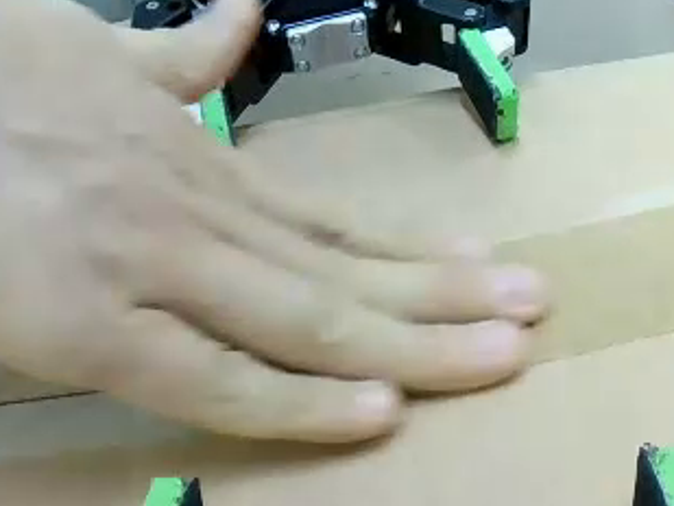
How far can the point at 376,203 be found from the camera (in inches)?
9.45

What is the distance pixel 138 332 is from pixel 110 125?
44mm

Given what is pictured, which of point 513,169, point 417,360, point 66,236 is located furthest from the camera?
point 513,169

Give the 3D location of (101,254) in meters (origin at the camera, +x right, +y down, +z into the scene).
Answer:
(-0.046, 0.000, 0.151)

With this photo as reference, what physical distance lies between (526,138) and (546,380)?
104mm

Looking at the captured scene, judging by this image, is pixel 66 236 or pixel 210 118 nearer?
pixel 66 236

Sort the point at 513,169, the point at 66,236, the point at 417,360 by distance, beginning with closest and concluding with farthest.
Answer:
the point at 66,236, the point at 417,360, the point at 513,169

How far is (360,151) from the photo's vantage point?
26.6cm

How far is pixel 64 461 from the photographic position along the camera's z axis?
17.5 cm

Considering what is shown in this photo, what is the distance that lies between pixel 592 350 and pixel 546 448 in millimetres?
33

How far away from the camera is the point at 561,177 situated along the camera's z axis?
0.235 metres

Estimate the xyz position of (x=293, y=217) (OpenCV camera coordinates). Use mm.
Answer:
(-11, -9, 192)

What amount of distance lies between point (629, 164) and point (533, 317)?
2.96 inches

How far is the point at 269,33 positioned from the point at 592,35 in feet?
1.157

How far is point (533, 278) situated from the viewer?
198mm

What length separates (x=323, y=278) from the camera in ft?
0.599

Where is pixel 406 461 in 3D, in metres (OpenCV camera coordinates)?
(0.015, 0.045, 0.166)

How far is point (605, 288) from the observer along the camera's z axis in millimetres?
197

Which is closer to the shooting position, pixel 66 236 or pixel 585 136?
pixel 66 236

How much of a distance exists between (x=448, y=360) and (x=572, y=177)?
8.7 cm

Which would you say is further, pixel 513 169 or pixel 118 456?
pixel 513 169

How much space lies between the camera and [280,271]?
0.574 ft

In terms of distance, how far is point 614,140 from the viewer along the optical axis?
246mm
